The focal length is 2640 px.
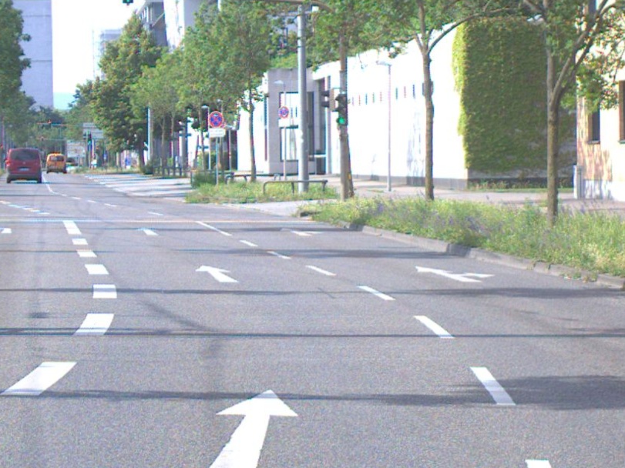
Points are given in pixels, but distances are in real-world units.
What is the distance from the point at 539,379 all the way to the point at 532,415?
9.25 ft

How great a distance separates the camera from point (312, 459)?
547 inches

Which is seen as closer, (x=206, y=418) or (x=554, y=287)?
(x=206, y=418)

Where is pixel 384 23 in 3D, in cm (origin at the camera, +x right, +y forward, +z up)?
(185, 6834, 541)

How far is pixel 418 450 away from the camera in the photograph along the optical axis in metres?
14.4

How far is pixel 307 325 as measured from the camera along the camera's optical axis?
24867mm

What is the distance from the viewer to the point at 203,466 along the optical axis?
526 inches

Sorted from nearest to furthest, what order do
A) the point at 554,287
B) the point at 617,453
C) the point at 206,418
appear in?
the point at 617,453 → the point at 206,418 → the point at 554,287

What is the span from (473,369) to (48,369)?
322 centimetres

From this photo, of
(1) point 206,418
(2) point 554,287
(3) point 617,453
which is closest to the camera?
(3) point 617,453

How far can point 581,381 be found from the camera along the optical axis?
19.1 meters

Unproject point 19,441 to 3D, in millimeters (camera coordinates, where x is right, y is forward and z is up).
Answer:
(-1602, 14418, -1131)

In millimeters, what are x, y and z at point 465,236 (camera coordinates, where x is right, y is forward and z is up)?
(2623, 45581, -46)

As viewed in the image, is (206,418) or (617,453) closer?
(617,453)

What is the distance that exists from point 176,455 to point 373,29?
57.1 metres

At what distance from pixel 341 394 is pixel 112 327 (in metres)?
6.47

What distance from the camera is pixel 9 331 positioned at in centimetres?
2360

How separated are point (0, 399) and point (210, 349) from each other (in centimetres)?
471

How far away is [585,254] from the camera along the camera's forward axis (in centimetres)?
3613

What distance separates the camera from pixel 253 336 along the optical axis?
909 inches

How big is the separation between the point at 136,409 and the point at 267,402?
42.5 inches

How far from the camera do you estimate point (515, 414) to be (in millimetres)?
16517
